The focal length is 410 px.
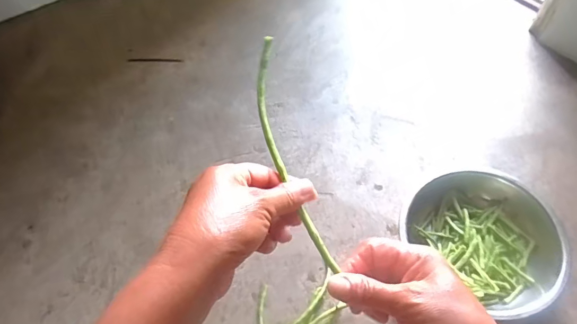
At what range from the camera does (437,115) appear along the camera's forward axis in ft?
3.009

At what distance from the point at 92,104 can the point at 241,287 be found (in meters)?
0.584

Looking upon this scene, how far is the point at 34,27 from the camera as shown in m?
1.191

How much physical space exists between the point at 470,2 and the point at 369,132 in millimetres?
555

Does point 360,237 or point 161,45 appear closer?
point 360,237

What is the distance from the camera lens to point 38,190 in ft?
2.807

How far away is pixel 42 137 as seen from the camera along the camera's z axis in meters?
0.914

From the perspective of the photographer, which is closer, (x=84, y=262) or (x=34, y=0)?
(x=84, y=262)

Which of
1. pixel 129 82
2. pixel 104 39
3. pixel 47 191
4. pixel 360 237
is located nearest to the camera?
pixel 360 237

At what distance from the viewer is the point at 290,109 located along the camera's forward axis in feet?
3.042

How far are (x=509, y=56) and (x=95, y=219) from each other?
3.364ft

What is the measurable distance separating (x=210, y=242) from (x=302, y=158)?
620 mm

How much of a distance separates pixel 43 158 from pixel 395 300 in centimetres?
87.0

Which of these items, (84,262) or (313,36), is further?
(313,36)

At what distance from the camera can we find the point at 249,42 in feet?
3.504

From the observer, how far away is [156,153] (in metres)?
0.904

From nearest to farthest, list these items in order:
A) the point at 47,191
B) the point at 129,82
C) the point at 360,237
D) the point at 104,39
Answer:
the point at 360,237 < the point at 47,191 < the point at 129,82 < the point at 104,39

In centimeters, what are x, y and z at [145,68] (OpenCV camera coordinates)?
(-37.0, -24.2, 105.5)

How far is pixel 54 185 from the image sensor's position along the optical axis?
2.828 feet

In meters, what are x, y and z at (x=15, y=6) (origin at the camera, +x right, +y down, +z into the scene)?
(-0.791, -0.451, 1.180)

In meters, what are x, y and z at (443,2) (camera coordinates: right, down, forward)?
(0.433, -0.448, 1.141)

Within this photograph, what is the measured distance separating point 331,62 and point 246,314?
62.5 centimetres

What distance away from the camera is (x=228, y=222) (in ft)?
0.802
